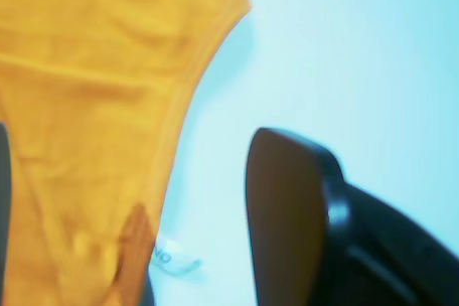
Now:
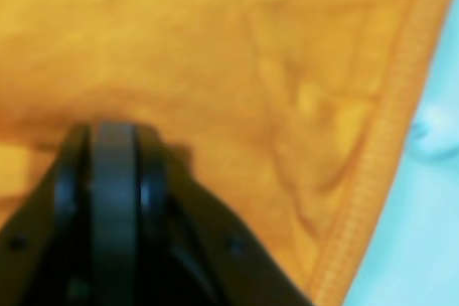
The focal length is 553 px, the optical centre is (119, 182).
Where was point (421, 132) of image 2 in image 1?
[165, 258]
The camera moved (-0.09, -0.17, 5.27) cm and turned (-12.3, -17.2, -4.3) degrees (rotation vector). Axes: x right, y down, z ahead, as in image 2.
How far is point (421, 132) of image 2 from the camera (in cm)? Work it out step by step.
Match in image 1: (165, 258)
Lens distortion: small
Without the rotation = (165, 258) rotated by (12.3, 17.2, 4.3) degrees = (340, 149)
Shift in x = 340 - 421 = -81 px
Pixels from centre = 340 - 119 = 221 px
Depth = (focal length * move right - pixels from centre * move ahead) / shift = (553 * (-0.09) - 221 * 5.27) / (-81) = (-49.77 - 1164.67) / (-81) = -1214.44 / (-81) = 15.0 cm
